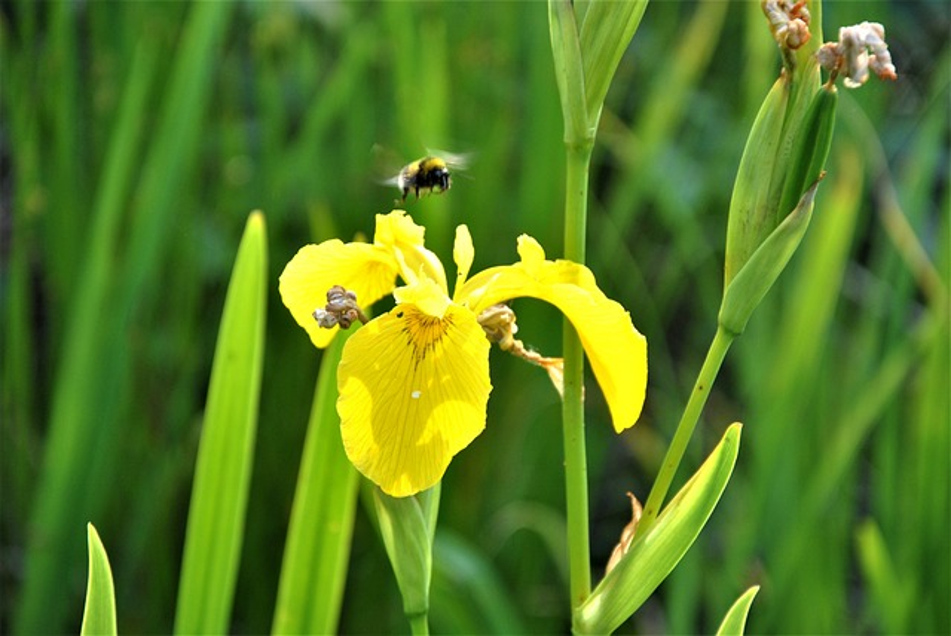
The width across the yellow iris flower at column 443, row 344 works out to 76 millimetres.
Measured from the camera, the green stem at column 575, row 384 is 431 millimetres away.
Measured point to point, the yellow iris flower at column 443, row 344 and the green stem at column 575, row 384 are 32 millimetres apart.
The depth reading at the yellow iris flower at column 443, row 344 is 436 millimetres.
